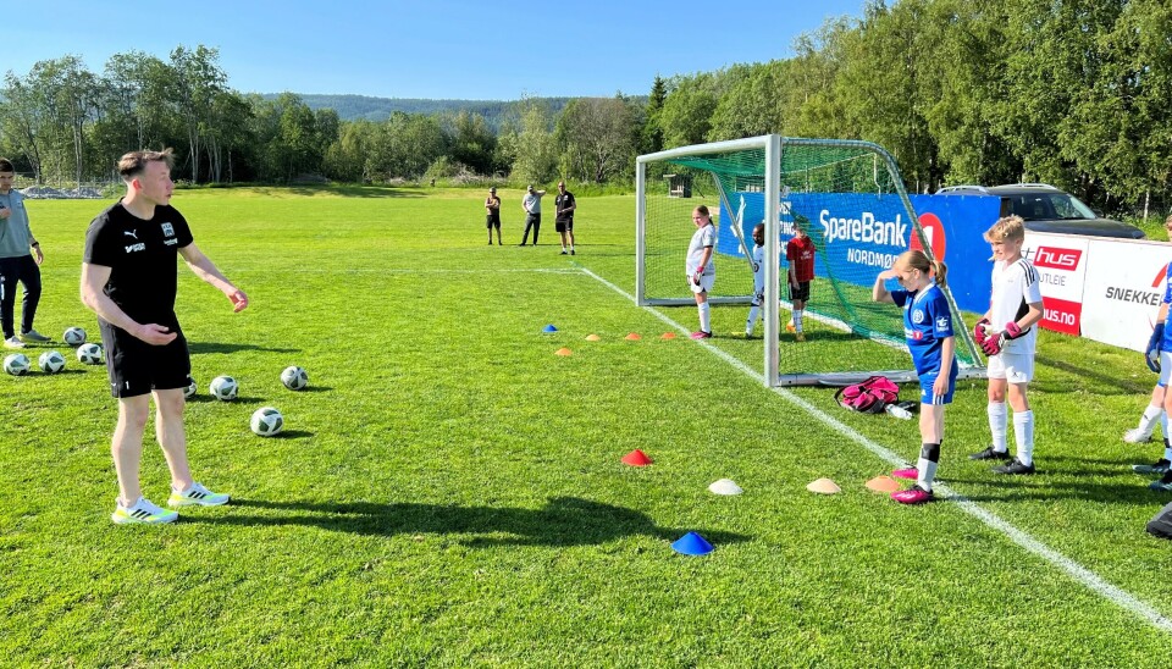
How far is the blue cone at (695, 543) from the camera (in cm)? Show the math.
Endpoints: (670, 547), (714, 547)
Real size ≈ 23.0 cm
Size in the image = 714 - 670 = 44 px
Focal length ≈ 780 px
Distance from the camera = focal length × real size / size in the image = 780 × 23.0 / 44 = 407.7 cm
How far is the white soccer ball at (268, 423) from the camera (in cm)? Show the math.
Endpoints: (249, 421), (284, 421)
Real size ≈ 26.6 cm
Size in the image = 284 - 249 = 35 px
Distance from the camera = focal length × real size / size in the image = 780 × 26.6 / 35 = 592.8 cm
